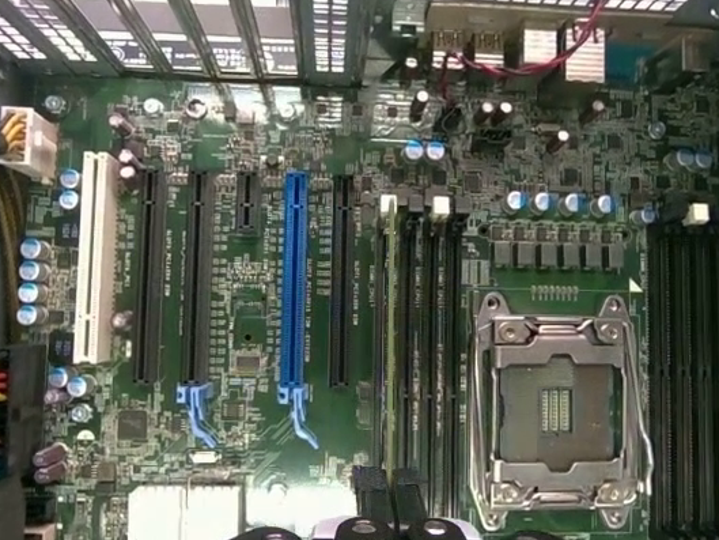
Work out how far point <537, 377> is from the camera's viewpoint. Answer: 23.4 cm.
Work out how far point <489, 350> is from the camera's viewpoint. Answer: 23.3 cm.
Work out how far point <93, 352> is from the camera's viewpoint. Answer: 21.2 cm.
